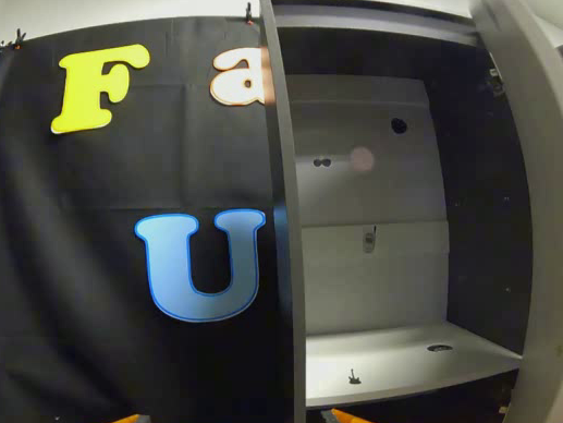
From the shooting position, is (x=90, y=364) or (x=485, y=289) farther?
(x=90, y=364)

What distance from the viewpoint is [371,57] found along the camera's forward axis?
61.1 centimetres

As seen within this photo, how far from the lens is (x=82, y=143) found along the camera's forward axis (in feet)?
2.640

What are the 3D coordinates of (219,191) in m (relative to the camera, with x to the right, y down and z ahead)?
(-0.153, -0.059, 0.858)

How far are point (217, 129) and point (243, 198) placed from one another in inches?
8.86

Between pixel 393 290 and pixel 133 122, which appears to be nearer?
pixel 393 290

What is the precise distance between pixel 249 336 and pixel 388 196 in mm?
503

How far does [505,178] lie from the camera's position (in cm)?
49.2

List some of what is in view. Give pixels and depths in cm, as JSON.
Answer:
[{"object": "grey cabinet", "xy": [368, 217], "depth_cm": 70.3}]

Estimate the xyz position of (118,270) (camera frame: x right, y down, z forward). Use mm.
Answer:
(-402, 161, 780)

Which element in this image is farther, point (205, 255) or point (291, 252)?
point (205, 255)

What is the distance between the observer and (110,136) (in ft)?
2.705

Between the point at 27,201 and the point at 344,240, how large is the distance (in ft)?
2.612

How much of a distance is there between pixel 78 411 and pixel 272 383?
0.571 meters

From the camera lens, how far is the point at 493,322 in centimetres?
50.7

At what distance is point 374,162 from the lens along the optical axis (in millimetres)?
717

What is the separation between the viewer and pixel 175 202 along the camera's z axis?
834 mm

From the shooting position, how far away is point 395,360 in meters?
0.489
